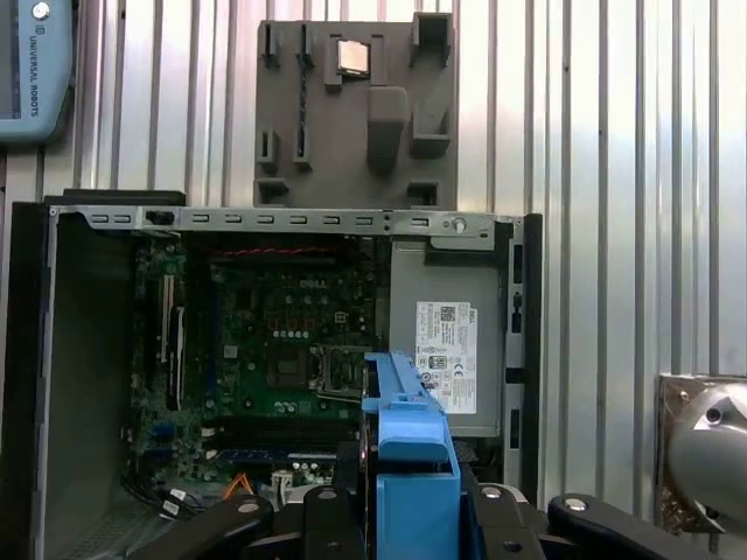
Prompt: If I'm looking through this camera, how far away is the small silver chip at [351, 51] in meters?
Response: 0.475

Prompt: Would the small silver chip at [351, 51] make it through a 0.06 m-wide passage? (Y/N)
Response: Y

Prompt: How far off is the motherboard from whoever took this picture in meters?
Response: 0.463

